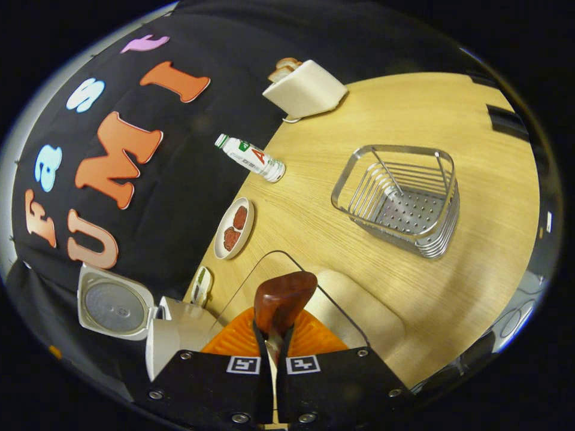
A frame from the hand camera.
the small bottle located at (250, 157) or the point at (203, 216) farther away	The point at (203, 216)
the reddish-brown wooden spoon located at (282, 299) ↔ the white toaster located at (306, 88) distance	18.7in
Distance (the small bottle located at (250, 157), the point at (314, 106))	8.9in
